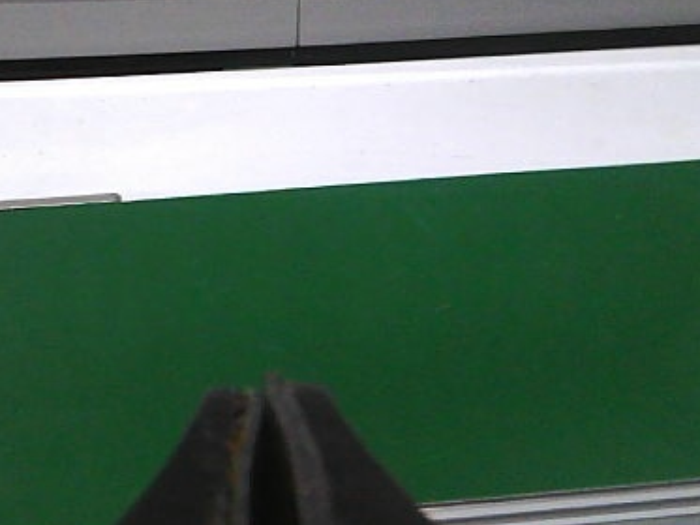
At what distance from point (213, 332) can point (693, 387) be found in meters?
0.17

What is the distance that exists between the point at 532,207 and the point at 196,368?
0.16m

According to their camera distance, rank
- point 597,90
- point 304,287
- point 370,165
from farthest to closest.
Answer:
point 597,90
point 370,165
point 304,287

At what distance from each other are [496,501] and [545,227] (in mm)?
127

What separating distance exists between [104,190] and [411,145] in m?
0.17

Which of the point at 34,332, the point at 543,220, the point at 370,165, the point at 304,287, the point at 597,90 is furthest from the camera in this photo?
the point at 597,90

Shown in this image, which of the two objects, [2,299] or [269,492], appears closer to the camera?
[269,492]

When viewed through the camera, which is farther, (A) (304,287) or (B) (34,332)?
(A) (304,287)

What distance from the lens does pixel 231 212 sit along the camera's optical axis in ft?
1.25

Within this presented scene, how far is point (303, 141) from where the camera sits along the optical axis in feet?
1.70

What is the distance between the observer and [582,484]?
30.9cm

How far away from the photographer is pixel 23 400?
1.024ft

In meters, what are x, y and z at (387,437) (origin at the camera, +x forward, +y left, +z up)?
(0.316, -0.012, -0.059)

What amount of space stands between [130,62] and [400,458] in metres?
0.34

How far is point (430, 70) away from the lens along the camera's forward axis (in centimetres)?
56.9

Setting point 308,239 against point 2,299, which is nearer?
point 2,299

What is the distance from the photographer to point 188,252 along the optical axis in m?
0.36

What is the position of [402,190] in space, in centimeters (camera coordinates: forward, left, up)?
(39.6, -2.2, 3.1)

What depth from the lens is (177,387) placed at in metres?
0.32

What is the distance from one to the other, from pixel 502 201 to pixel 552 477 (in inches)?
5.06

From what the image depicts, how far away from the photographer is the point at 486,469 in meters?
0.31

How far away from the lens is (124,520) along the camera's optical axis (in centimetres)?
8.2

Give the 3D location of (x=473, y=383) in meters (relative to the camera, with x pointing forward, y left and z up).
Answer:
(0.333, -0.043, -0.043)
